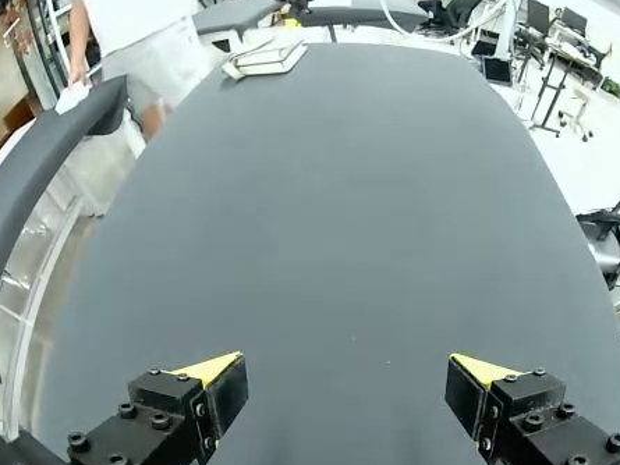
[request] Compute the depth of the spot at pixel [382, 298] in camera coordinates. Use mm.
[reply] 266 mm or so.
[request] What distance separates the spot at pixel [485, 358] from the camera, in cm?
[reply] Around 22 cm.
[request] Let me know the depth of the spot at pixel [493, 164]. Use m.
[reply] 0.38 m.
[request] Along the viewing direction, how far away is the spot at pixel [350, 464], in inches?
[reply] Somewhere near 7 in.
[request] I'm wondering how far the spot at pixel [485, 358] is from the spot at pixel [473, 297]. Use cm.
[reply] My estimate is 6 cm.
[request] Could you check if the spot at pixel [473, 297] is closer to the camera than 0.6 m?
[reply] yep
